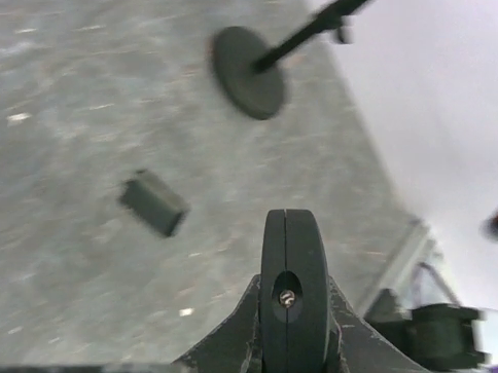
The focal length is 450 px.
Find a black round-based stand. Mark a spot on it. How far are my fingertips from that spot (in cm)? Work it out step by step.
Where the fingertips would meet: at (295, 285), depth ≈ 14.9 cm
Black round-based stand: at (254, 88), depth ≈ 51.9 cm
Ahead = object depth - fingertip depth = 51.9 - 14.9 = 37.0 cm
Right of the fingertips ≈ -5.3 cm
Down from the fingertips ≈ -18.2 cm
Distance = √(ahead² + right² + down²) = √(37.0² + (-5.3)² + (-18.2)²) = 41.6 cm
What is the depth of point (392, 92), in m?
0.727
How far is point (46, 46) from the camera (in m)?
0.357
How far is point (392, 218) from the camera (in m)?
0.734
